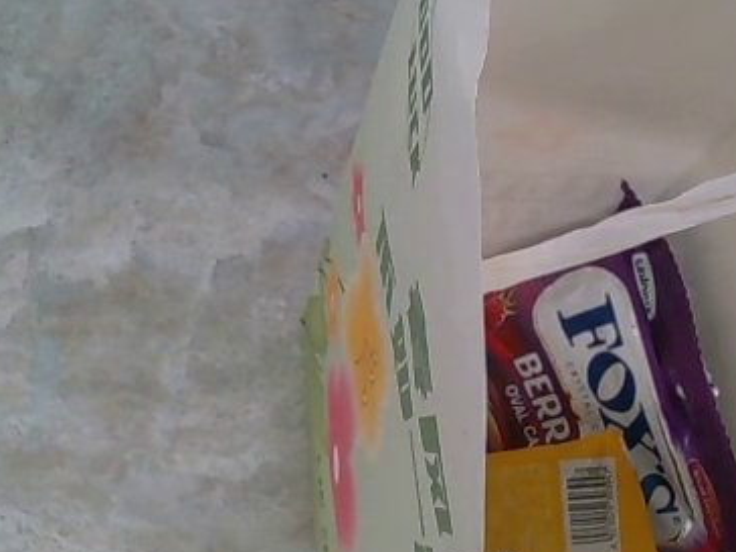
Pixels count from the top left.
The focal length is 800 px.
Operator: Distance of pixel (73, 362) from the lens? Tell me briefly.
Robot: Looks like 13.2 in.
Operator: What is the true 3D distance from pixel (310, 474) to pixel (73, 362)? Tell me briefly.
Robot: Around 4.2 in, point to point.
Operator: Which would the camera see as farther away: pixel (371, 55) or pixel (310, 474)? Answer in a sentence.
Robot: Pixel (371, 55), it's more distant.
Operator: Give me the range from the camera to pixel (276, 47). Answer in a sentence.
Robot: It's about 16.0 in away.
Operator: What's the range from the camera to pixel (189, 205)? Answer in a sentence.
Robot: It's 14.5 in away.
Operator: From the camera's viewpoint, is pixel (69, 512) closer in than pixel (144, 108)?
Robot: yes
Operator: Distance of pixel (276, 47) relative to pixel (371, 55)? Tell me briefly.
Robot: ~1.9 in
